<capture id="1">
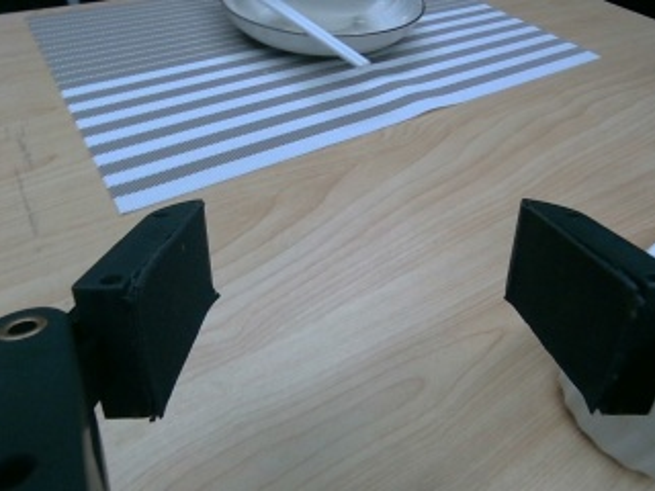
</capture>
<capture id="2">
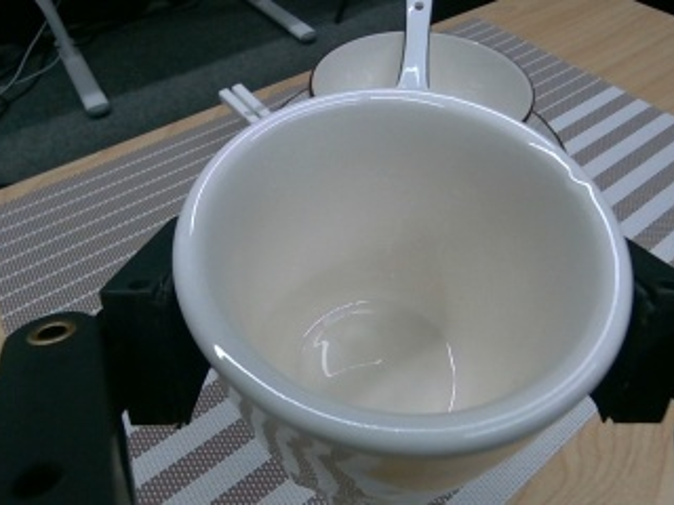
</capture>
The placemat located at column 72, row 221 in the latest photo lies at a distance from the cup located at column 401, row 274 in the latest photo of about 23.9 cm.
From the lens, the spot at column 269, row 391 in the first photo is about 17.5 cm away.
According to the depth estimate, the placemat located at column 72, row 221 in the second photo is 28.2 cm from the camera.
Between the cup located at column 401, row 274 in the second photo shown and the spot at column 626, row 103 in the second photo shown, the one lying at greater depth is the spot at column 626, row 103 in the second photo shown.
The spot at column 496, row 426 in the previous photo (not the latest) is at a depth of 17.1 cm.
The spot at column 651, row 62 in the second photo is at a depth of 38.7 cm.
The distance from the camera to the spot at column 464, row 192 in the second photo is 10.2 cm.
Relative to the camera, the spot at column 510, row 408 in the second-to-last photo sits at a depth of 17.7 cm.
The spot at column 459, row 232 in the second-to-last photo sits 24.3 cm from the camera.
